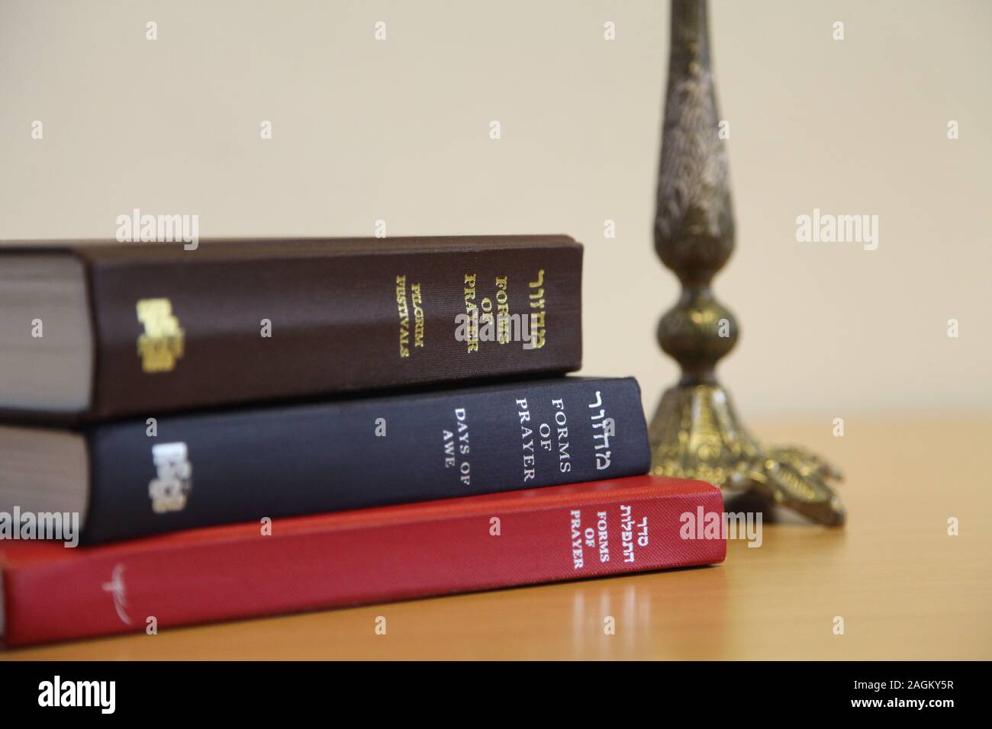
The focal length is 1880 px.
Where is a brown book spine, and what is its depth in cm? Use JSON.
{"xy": [327, 316], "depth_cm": 64.5}
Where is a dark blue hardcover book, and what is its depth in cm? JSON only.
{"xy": [355, 451], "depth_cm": 64.1}
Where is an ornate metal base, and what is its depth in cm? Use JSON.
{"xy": [737, 455], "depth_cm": 79.3}
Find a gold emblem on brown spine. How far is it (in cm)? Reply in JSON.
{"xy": [159, 335], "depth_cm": 60.3}
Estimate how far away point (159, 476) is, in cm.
60.3
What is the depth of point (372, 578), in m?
0.628
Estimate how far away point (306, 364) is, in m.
0.640
